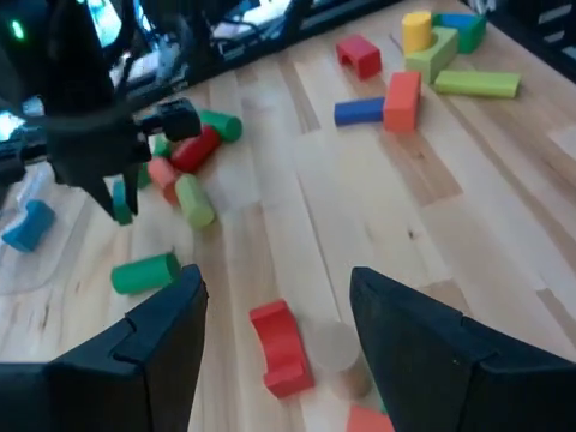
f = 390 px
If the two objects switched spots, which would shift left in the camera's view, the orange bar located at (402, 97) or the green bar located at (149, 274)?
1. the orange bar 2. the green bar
1
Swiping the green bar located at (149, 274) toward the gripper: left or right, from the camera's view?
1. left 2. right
2
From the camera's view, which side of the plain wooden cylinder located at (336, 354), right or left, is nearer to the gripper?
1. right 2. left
2
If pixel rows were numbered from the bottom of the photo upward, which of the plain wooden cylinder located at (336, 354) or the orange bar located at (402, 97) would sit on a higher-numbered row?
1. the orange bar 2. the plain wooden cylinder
1
